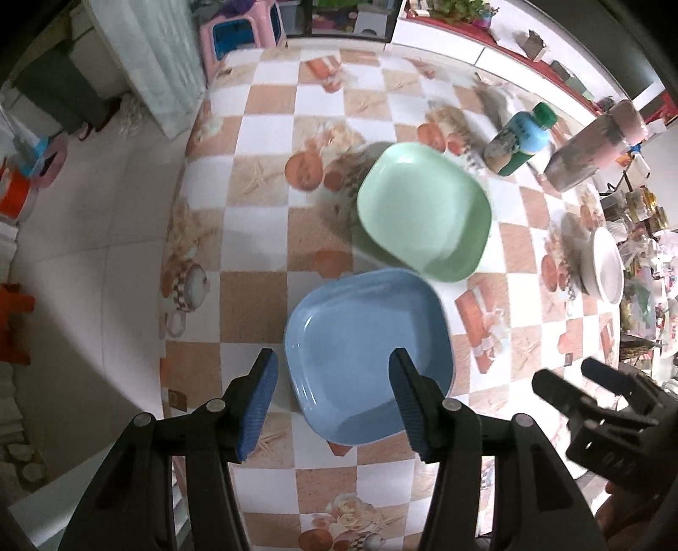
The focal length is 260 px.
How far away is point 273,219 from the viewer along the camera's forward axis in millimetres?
237

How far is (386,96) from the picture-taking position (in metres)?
0.28

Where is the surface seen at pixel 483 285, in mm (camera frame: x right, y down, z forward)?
(164, -5, 250)

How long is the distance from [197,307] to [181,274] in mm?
36

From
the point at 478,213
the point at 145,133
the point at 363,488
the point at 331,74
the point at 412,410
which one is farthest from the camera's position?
the point at 145,133

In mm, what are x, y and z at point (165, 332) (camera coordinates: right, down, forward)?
(-161, 42, 211)

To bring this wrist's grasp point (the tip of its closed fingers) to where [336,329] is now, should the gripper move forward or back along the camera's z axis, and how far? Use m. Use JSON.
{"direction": "forward", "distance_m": 0.091}

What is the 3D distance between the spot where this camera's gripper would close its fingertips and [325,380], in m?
0.10

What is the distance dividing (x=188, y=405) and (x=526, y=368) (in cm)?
37.6

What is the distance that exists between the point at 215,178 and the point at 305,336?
185 mm

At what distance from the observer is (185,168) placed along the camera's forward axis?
9.24 inches

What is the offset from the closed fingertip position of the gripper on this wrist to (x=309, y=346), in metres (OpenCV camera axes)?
(-0.019, 0.013, 0.083)

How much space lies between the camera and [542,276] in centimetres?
26.0

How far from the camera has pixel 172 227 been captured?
22.8 cm

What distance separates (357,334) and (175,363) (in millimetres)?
174

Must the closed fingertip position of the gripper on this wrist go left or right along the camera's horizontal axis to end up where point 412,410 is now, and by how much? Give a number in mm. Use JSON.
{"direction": "right", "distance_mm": 29}

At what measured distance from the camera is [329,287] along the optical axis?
201 millimetres

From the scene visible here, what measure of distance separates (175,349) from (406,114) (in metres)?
0.38

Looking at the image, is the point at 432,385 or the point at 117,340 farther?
the point at 117,340

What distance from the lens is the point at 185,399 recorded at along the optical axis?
203 mm

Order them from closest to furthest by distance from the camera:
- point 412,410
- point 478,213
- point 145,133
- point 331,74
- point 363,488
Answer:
point 412,410, point 363,488, point 478,213, point 331,74, point 145,133

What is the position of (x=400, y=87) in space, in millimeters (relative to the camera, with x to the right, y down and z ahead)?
(98, -290, 282)

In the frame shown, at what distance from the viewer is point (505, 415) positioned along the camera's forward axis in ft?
0.76

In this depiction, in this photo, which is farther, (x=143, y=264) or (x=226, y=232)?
(x=143, y=264)

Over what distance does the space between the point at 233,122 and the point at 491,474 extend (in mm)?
535

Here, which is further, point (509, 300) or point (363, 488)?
point (509, 300)

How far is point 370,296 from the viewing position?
223mm
